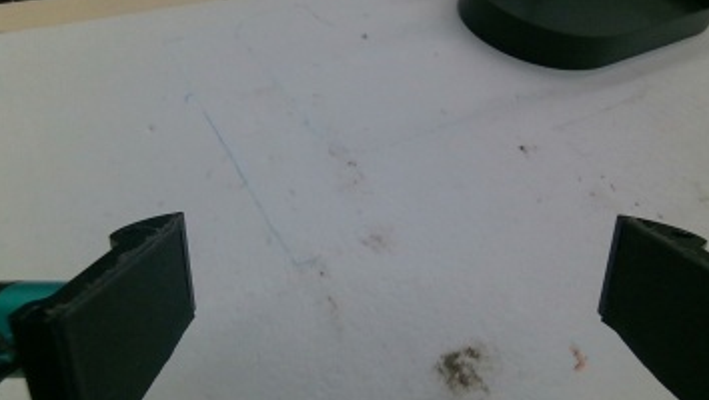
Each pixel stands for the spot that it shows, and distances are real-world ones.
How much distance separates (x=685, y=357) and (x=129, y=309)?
95 mm

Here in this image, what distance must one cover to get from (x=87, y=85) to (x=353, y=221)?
0.194 m

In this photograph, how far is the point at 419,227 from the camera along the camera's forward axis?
23.0 centimetres

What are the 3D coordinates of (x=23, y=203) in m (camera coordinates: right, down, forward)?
(-0.164, 0.002, 0.211)

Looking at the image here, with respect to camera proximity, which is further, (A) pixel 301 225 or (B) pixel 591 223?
(B) pixel 591 223

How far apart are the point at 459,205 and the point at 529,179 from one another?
54mm

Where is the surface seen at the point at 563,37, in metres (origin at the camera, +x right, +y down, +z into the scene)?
(0.159, -0.124, 0.330)

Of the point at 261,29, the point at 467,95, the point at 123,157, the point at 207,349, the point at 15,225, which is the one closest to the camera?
the point at 207,349

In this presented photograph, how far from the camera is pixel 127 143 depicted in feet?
0.801

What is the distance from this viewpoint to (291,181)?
24.0 centimetres

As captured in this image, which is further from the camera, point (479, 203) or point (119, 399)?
point (479, 203)

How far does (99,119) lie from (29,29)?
119mm

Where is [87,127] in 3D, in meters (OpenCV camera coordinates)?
(-0.155, -0.042, 0.249)

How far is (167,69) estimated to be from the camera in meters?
0.292

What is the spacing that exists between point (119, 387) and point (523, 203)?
0.755ft

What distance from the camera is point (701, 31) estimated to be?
0.419 m

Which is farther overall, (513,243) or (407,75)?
(407,75)

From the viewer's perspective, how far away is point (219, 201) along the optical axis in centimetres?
22.6

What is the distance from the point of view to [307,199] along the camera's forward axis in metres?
0.234

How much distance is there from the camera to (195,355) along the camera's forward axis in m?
0.174

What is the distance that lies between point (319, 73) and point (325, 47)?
0.035 metres

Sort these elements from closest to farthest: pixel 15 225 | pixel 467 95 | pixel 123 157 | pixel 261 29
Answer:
pixel 15 225 → pixel 123 157 → pixel 467 95 → pixel 261 29

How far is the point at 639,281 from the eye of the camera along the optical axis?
0.087 m
